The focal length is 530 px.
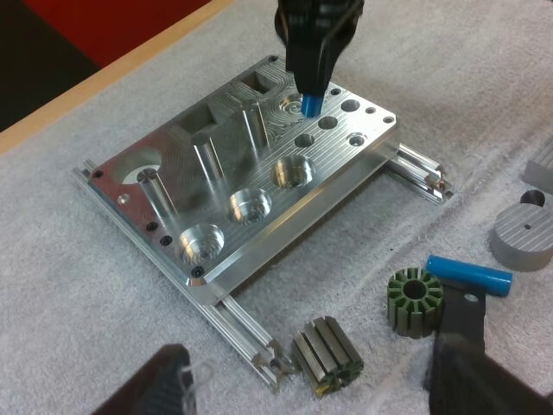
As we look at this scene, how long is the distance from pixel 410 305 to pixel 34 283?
0.35m

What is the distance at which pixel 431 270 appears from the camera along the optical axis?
1.403 ft

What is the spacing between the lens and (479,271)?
41.8 cm

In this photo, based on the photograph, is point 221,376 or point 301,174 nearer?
point 221,376

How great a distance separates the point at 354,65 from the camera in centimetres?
63.6

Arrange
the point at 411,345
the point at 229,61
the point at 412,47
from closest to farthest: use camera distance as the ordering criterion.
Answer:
the point at 411,345, the point at 412,47, the point at 229,61

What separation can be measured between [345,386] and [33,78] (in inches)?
33.84

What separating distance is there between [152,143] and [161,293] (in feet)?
0.48

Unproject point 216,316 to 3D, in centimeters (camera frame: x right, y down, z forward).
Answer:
(-5.7, 7.9, 42.0)

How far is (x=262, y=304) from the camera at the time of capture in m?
0.45

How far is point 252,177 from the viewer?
18.28 inches

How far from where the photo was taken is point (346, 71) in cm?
63.1

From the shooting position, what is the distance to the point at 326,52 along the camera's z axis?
327mm

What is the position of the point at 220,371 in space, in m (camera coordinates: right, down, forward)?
(-0.053, 0.121, 0.414)

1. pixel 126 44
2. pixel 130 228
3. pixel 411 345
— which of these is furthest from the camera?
pixel 126 44

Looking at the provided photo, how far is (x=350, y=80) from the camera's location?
619mm

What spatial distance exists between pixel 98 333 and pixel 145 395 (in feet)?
1.32

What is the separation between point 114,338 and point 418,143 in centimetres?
34.3

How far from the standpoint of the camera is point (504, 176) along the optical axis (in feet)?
1.62

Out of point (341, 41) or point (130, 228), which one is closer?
point (341, 41)

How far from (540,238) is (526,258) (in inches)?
0.76

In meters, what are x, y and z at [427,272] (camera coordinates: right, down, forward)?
(0.105, 0.042, 0.399)

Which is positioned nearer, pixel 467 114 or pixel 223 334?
pixel 223 334
